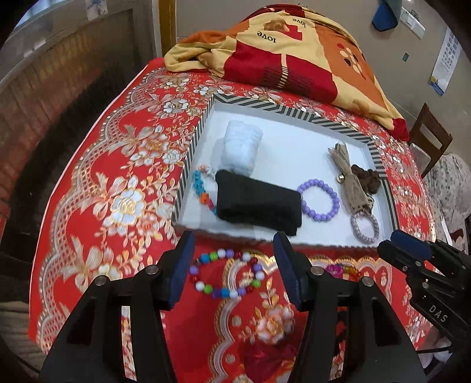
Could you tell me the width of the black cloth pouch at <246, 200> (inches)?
It measures about 1.9 in.
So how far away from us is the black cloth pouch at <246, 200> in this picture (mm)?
Close to 179 mm.
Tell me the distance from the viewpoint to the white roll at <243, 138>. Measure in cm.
21.6 cm from the camera.
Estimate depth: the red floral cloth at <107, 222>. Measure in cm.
That's 19.1 cm.
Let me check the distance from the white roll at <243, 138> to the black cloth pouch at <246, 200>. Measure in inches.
The distance is about 3.2 in.
